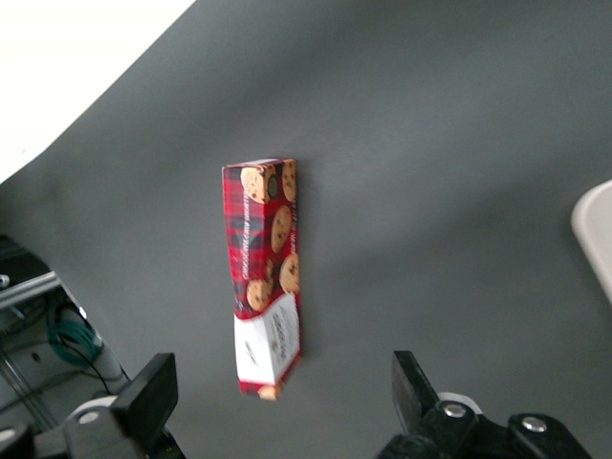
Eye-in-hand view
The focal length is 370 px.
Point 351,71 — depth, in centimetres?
35.8
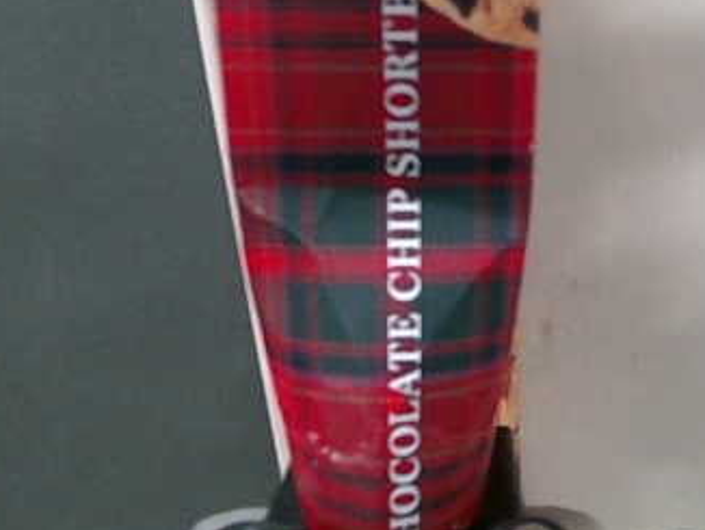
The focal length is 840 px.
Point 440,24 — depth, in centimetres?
9.4
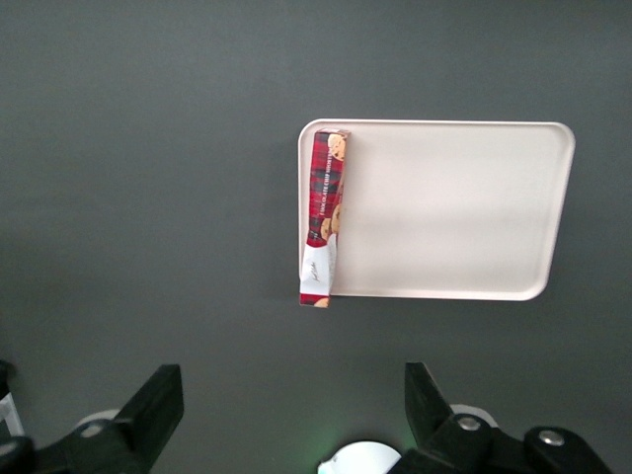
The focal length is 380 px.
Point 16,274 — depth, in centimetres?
59.3
